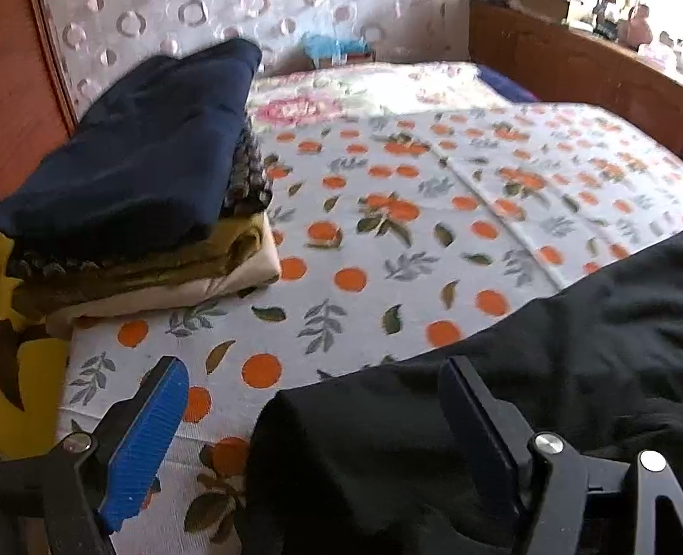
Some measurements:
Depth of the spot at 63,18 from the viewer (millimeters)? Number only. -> 1252
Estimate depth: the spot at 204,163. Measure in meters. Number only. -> 0.190
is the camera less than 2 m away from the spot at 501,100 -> yep
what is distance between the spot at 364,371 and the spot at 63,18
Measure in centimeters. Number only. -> 212.3
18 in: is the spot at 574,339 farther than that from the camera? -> nope
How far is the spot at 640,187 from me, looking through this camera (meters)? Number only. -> 0.308
